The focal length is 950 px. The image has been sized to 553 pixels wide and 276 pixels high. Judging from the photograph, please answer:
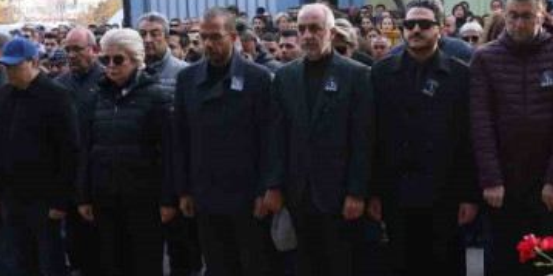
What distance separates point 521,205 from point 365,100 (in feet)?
3.55

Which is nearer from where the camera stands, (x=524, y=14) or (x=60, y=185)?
(x=524, y=14)

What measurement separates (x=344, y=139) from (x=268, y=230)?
39.8 inches

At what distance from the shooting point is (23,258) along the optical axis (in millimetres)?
6441

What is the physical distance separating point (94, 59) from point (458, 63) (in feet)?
10.2

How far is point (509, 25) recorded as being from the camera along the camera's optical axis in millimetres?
5365

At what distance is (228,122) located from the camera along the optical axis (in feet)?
18.8

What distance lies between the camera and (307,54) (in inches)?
220

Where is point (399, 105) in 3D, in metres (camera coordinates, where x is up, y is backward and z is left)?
(0.19, -5.54, -0.72)

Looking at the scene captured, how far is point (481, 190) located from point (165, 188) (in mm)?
1930

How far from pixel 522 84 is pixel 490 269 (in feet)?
4.45

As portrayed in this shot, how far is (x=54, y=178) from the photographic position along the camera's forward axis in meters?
6.33

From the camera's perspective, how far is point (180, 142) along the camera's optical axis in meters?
5.90

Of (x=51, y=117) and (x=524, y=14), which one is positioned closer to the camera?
(x=524, y=14)

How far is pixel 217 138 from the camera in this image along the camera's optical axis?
5.73 m

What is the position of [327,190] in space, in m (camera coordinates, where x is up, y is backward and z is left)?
(-0.30, -5.52, -0.30)

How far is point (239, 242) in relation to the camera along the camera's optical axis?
589 cm

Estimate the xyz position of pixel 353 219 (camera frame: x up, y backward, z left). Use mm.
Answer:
(-478, -5606, -454)

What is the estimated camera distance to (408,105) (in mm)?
5516

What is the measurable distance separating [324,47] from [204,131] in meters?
0.90
